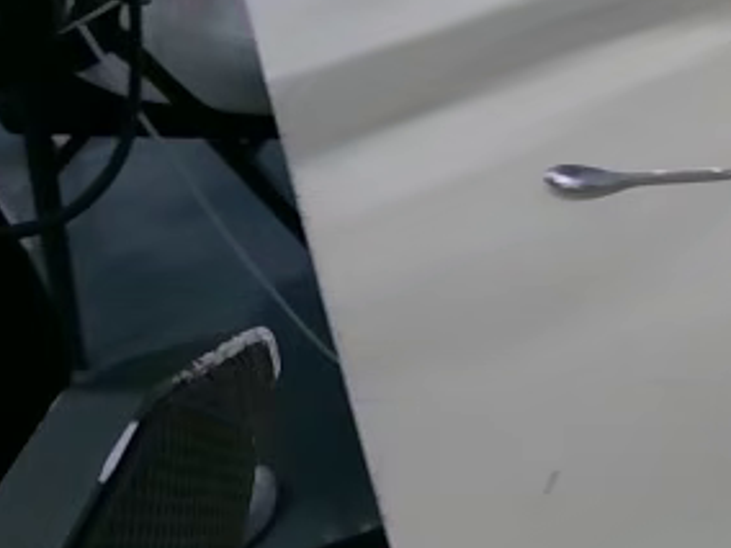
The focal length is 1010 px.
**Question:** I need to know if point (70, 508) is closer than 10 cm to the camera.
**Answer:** yes

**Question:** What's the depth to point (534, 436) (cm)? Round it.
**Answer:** 28 cm

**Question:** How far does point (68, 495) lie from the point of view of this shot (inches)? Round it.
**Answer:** 3 in

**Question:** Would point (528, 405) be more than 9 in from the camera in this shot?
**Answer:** yes

